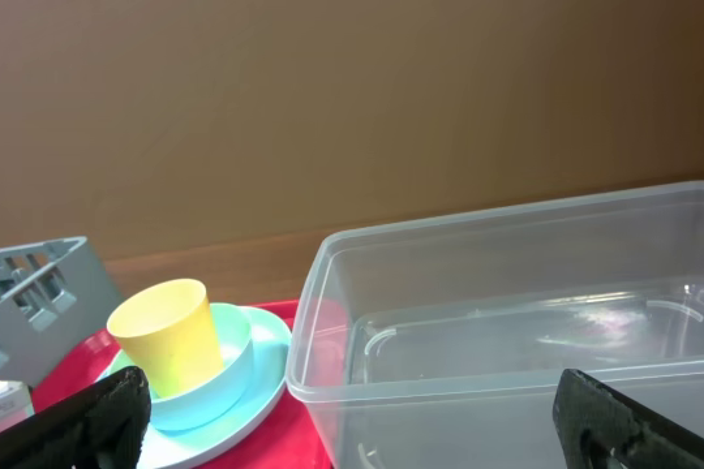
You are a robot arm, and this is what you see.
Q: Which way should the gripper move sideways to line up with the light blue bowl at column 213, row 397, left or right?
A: left
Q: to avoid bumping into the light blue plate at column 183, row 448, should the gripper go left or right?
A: right
